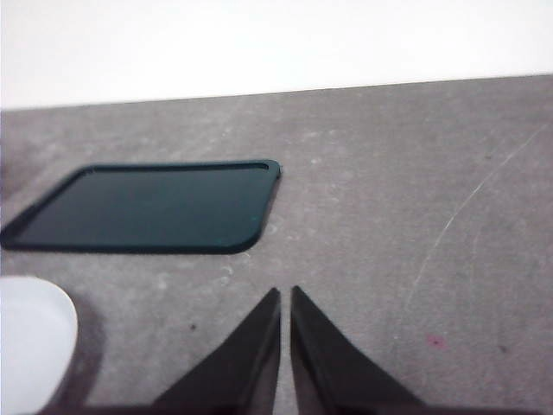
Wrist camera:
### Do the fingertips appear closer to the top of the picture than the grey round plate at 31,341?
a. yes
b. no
a

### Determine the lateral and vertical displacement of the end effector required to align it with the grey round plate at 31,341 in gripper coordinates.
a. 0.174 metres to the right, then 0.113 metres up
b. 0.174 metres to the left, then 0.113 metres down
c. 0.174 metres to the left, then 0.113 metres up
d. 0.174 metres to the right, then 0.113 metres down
b

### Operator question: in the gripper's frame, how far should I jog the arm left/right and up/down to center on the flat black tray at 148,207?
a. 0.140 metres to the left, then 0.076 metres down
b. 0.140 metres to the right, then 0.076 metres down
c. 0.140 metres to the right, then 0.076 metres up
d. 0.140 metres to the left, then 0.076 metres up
a

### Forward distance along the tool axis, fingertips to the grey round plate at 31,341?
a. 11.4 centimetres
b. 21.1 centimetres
a

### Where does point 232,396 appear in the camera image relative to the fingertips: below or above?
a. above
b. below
b

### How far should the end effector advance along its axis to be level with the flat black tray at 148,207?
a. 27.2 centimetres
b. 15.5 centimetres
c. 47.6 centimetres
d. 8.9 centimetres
a

